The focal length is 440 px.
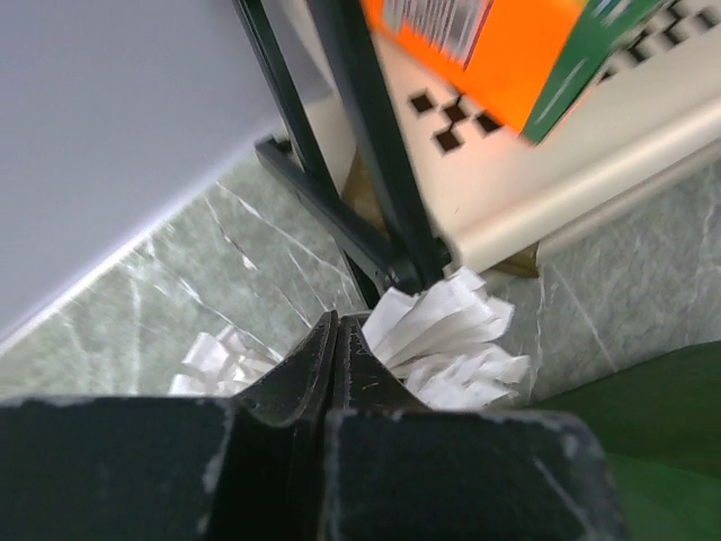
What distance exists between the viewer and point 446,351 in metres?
0.208

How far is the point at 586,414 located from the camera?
27.8 centimetres

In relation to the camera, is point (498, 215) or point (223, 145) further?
point (223, 145)

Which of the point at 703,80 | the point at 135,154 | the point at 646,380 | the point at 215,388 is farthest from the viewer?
the point at 135,154

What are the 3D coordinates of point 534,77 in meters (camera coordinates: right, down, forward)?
(0.074, -0.083, 0.184)

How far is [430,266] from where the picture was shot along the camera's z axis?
0.643ft

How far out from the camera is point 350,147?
416 millimetres

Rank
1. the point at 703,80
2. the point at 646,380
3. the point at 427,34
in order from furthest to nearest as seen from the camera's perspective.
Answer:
the point at 646,380 > the point at 703,80 > the point at 427,34

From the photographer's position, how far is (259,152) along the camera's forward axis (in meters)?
0.425

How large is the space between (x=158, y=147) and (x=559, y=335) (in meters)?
0.406

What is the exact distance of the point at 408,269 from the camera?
0.640ft

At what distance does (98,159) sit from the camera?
34.1 cm

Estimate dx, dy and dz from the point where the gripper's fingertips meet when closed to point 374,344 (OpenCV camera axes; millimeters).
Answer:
(13, 15, 52)

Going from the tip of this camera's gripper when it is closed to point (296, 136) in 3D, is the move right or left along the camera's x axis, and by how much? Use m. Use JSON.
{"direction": "left", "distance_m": 0.037}

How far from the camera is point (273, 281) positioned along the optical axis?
42.7 centimetres

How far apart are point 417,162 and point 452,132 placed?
25 millimetres

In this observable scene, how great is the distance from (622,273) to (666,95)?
0.839 ft

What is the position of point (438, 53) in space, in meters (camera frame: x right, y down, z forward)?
(0.039, -0.107, 0.213)

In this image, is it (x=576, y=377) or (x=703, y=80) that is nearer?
(x=703, y=80)

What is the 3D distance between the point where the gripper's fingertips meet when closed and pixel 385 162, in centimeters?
6.7

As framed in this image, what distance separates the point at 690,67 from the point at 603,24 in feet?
0.398

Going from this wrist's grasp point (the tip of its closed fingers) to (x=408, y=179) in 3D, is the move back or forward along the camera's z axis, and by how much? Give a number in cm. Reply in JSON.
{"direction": "forward", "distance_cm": 2.8}

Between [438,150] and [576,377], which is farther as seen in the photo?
[576,377]

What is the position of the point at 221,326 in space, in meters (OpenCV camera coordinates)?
(-0.129, 0.050, 0.414)

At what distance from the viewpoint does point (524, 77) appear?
0.188m

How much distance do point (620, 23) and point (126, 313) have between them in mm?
425
